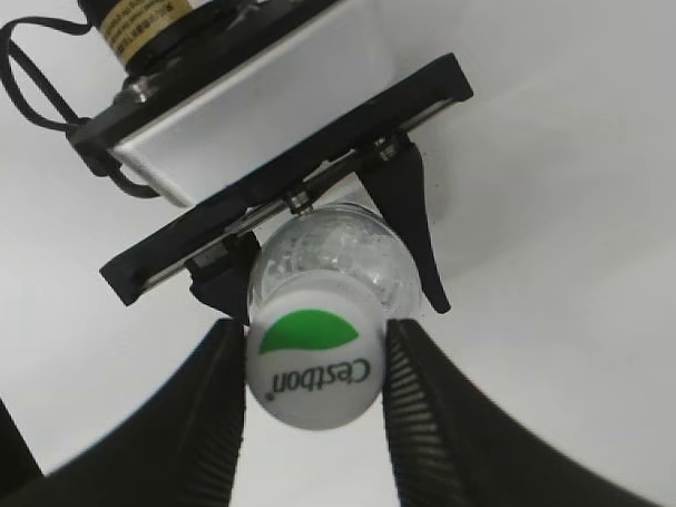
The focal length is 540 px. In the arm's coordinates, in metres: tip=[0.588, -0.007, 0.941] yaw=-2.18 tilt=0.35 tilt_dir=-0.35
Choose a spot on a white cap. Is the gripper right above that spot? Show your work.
White cap: pixel (313, 366)
Going straight down, the gripper lands at: (317, 361)
Error right in the image ≈ 0.000 m
Error up in the image ≈ 0.003 m
Image right, in the arm's axes = (cos(yaw), sin(yaw)) = (cos(-2.18), sin(-2.18)) = (-0.572, -0.820)
Image up, in the arm's axes = (-sin(yaw), cos(yaw)) = (0.820, -0.572)
Move = error right × image right + error up × image up = 0.000 × (-0.572, -0.820) + 0.003 × (0.820, -0.572) = (0.002, -0.002) m
Target = tip + move = (0.588, -0.007) + (0.002, -0.002) = (0.590, -0.009) m
Distance to move = √(0.002² + (-0.002)²) = 0.003 m
Lined up (within 0.02 m)? 0.003 < 0.02, so yes
